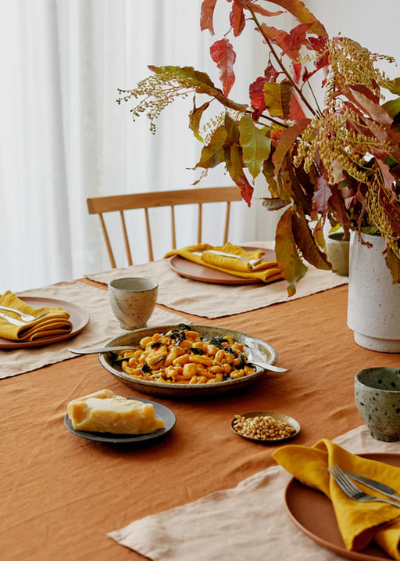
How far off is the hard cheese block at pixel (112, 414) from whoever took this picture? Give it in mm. approximately 1470 mm
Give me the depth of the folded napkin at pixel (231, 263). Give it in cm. approximately 228.0 cm
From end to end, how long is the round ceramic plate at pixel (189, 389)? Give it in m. approximately 0.278 m
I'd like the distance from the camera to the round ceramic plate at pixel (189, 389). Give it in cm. approximately 157.6 cm
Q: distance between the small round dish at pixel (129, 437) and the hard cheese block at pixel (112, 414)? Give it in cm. approximately 4.0 cm
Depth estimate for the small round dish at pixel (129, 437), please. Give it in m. approximately 1.466 m
